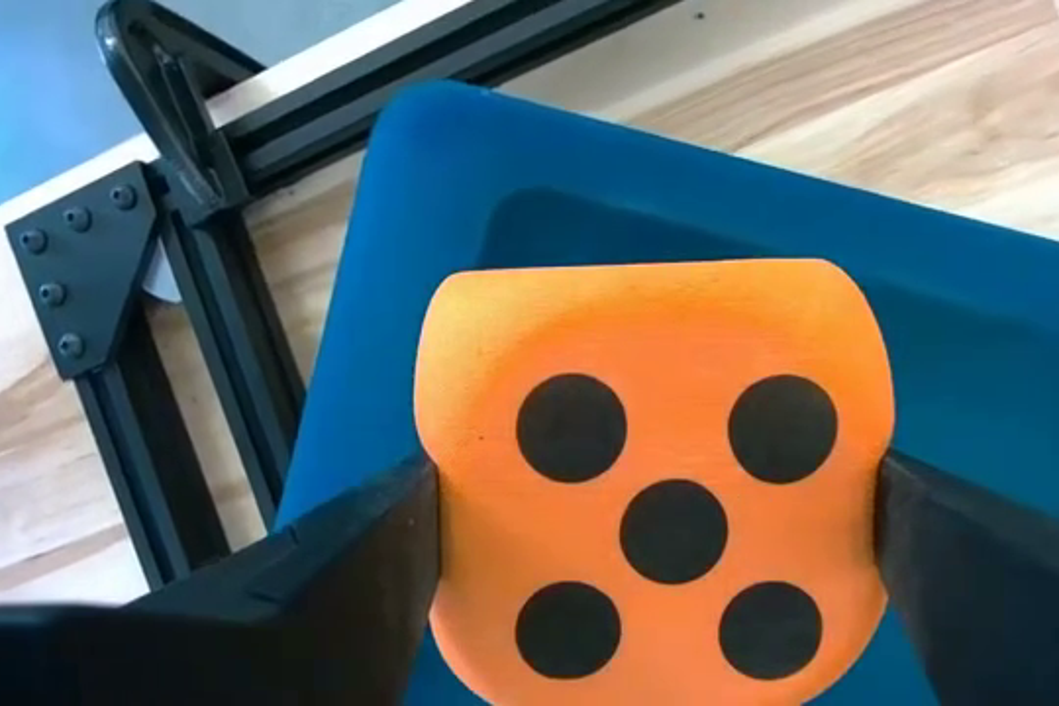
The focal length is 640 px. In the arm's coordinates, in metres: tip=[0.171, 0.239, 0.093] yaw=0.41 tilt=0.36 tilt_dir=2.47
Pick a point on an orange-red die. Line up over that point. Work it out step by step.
Orange-red die: pixel (655, 512)
Where the gripper would land: (660, 469)
Gap right in the picture ≈ 0.001 m
Gap up in the picture ≈ -0.004 m
Picture right, in the arm's axes = (cos(yaw), sin(yaw)) = (cos(0.41), sin(0.41)) = (0.917, 0.399)
Picture up, in the arm's axes = (-sin(yaw), cos(yaw)) = (-0.399, 0.917)
Move = gap right × picture right + gap up × picture up = 0.001 × (0.917, 0.399) + (-0.004) × (-0.399, 0.917) = (0.003, -0.003) m
New position = tip + move = (0.171, 0.239) + (0.003, -0.003) = (0.174, 0.236) m
Distance to move = √(0.003² + (-0.003)²) = 0.004 m
Lined up before moving (within 0.02 m)? 0.004 < 0.02, so yes
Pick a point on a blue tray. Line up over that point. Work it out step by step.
Blue tray: pixel (989, 334)
Where the gripper would land: (660, 469)
Gap right in the picture ≈ 0.094 m
Gap up in the picture ≈ 0.023 m
Picture right, in the arm's axes = (cos(yaw), sin(yaw)) = (cos(0.41), sin(0.41)) = (0.917, 0.399)
Picture up, in the arm's axes = (-sin(yaw), cos(yaw)) = (-0.399, 0.917)
Move = gap right × picture right + gap up × picture up = 0.094 × (0.917, 0.399) + 0.023 × (-0.399, 0.917) = (0.077, 0.059) m
New position = tip + move = (0.171, 0.239) + (0.077, 0.059) = (0.248, 0.298) m
Distance to move = √(0.077² + 0.059²) = 0.097 m
Lined up before moving (within 0.02 m)? 0.097 ≥ 0.02, so no
